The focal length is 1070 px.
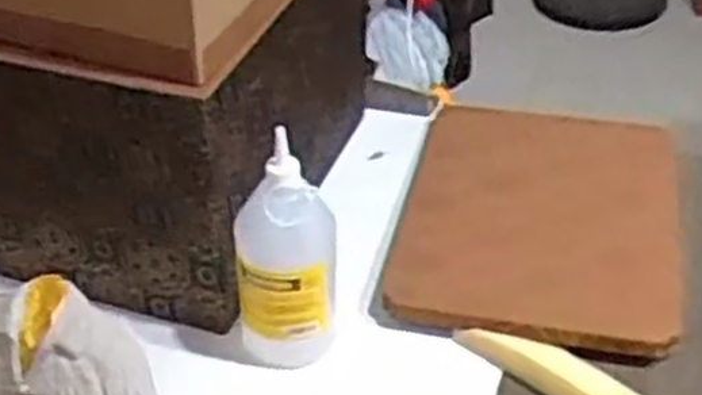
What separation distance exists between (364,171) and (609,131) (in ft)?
0.880

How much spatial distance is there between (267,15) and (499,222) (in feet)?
0.943

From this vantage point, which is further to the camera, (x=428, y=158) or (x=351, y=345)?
(x=428, y=158)

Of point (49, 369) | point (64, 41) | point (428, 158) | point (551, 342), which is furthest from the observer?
point (428, 158)

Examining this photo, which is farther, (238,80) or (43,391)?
(238,80)

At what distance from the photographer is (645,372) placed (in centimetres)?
82.8

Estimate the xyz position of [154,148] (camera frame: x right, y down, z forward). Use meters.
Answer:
(-0.146, -0.037, 0.790)

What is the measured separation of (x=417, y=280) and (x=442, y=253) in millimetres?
54

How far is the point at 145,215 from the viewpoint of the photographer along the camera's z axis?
2.741 feet

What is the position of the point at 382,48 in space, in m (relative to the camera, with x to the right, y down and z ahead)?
(0.056, -0.277, 2.025)

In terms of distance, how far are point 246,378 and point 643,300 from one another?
32.3cm

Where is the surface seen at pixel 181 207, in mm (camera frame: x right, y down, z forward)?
(-131, 8, 823)

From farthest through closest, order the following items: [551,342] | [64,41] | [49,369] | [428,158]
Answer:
[428,158] > [551,342] > [64,41] > [49,369]

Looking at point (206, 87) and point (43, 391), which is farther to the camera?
point (206, 87)

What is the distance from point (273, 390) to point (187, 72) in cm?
25.3

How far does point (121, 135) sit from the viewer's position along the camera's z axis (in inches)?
31.18

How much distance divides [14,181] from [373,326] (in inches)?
12.75

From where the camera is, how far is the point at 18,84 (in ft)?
2.641

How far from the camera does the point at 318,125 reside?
103.1 centimetres

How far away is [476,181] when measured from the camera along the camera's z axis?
1038 mm

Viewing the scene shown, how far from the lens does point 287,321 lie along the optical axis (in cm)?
81.5

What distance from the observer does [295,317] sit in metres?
0.815

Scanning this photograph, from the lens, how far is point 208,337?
882mm
